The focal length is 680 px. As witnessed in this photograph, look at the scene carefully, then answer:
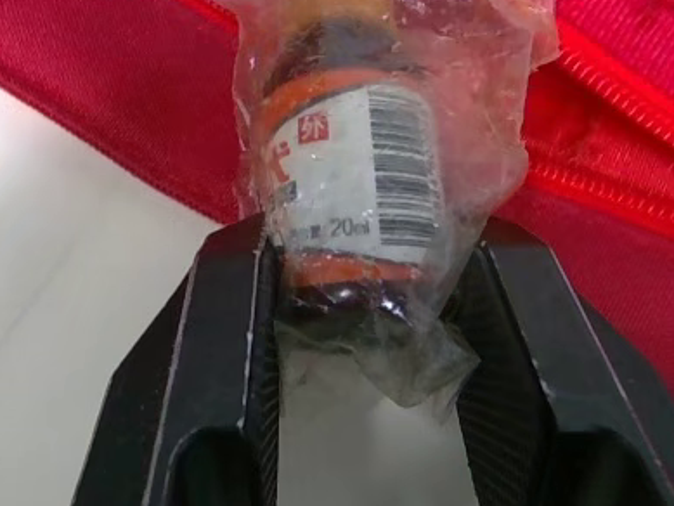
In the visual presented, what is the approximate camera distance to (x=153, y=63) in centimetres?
11.4

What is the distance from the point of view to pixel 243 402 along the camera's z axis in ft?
0.199

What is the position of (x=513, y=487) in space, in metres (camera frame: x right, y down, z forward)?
(0.017, 0.023, 0.069)

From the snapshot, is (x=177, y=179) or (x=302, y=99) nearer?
(x=302, y=99)

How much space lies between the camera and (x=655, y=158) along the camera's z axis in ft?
0.356

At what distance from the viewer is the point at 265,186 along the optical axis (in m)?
0.082

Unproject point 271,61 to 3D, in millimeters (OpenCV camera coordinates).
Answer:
(-9, -26, 90)

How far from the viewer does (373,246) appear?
0.075 meters

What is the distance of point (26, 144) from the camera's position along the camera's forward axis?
109mm

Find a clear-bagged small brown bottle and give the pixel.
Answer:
(352, 153)

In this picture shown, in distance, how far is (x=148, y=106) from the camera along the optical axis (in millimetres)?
113

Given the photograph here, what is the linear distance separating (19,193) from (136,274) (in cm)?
2.4

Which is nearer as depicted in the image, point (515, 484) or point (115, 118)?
point (515, 484)

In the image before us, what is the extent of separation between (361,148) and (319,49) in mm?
17

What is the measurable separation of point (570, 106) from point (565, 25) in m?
0.013

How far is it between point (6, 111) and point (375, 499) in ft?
0.281

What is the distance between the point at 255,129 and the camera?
0.285ft
